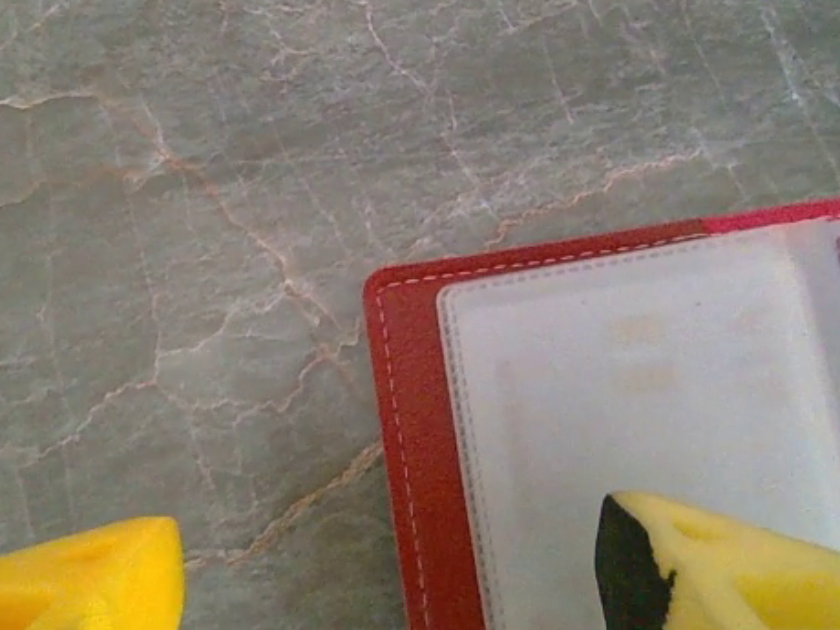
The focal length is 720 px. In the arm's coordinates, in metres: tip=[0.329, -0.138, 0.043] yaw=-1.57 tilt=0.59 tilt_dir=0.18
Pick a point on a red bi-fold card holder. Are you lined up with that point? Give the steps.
Red bi-fold card holder: at (762, 366)
Spot straight below the gripper: (411, 488)
Gap right in the image ≈ 0.059 m
Gap up in the image ≈ 0.020 m
Image right, in the arm's axes = (cos(yaw), sin(yaw)) = (cos(-1.57), sin(-1.57)) = (0.001, -1.000)
Image up, in the arm's axes = (-sin(yaw), cos(yaw)) = (1.000, 0.001)
Move = gap right · image right + gap up · image up = 0.059 · (0.001, -1.000) + 0.020 · (1.000, 0.001) = (0.020, -0.059) m
New position = tip + move = (0.329, -0.138) + (0.020, -0.059) = (0.349, -0.197) m
Distance to move = √(0.020² + (-0.059)²) = 0.062 m
Lined up (within 0.02 m)? 0.062 ≥ 0.02, so no
